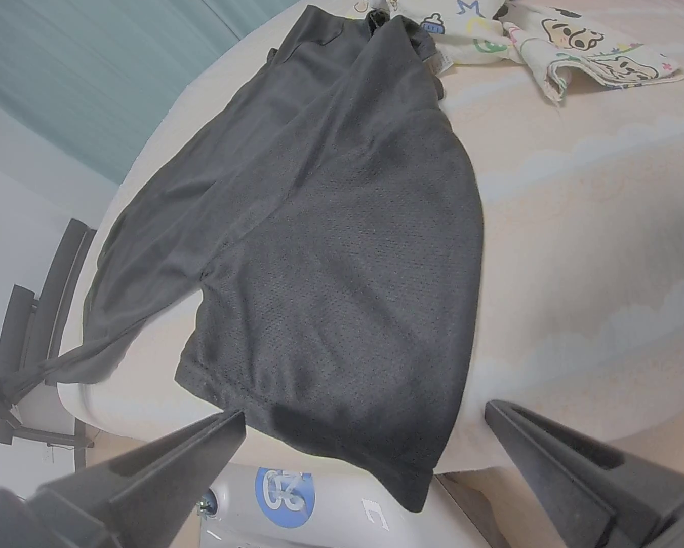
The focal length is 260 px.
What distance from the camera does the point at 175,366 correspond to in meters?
0.158

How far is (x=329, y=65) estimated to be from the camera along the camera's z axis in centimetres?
22.7

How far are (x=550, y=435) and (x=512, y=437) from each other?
0.49 inches

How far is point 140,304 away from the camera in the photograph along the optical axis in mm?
218

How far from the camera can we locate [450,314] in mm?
90

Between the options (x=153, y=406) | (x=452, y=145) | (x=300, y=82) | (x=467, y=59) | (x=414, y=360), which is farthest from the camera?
(x=300, y=82)

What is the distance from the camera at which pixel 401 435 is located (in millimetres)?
88

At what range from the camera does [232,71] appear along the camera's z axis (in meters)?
0.522

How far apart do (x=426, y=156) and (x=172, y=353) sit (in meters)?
0.200

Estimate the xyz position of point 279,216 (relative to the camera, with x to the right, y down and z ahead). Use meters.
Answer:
(-0.036, -0.033, 0.149)

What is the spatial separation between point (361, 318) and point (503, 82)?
165 mm

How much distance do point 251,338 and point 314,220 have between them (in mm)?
68

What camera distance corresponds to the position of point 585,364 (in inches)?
2.54

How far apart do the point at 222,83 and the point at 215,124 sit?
1.041 ft

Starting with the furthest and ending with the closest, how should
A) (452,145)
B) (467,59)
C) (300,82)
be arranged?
(300,82)
(467,59)
(452,145)

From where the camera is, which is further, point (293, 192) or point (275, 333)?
point (293, 192)

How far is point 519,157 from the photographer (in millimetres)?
101

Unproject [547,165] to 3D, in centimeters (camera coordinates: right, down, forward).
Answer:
(9.1, -4.9, 9.3)

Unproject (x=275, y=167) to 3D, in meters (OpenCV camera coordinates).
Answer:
(-0.048, -0.075, 0.177)

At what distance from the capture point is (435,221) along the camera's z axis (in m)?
0.104

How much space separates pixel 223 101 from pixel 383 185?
45.1cm

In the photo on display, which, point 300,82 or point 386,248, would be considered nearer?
point 386,248

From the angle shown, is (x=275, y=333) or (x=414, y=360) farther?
(x=275, y=333)
